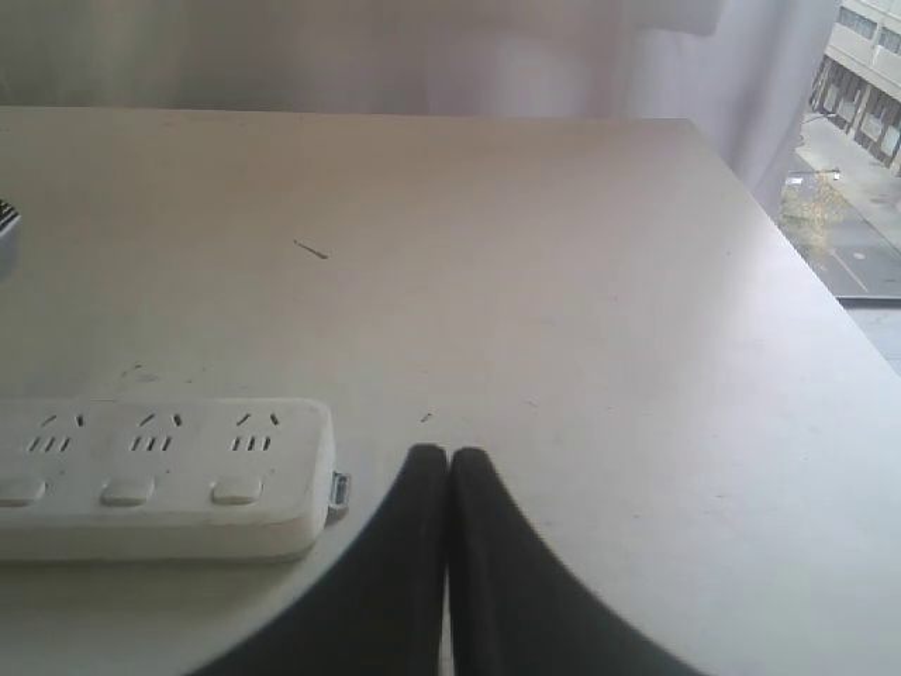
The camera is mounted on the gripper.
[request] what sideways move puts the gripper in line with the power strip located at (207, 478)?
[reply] Left 8.4 cm
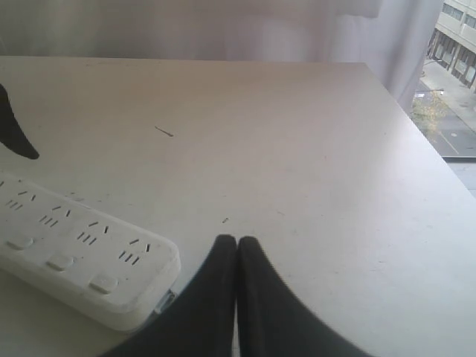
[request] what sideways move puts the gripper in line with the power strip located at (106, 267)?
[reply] Left 8.0 cm
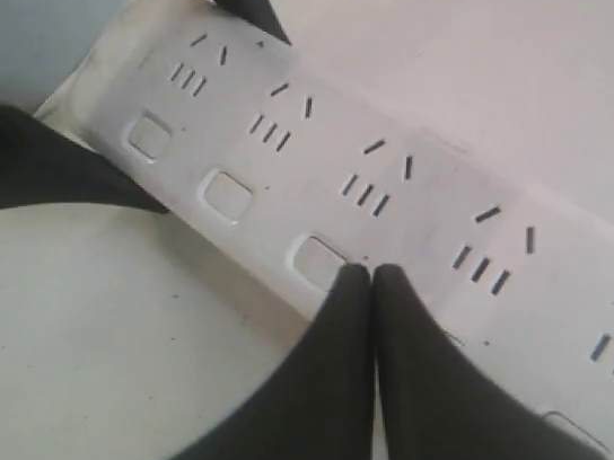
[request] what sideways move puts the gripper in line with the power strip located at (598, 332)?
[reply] Right 5.8 cm
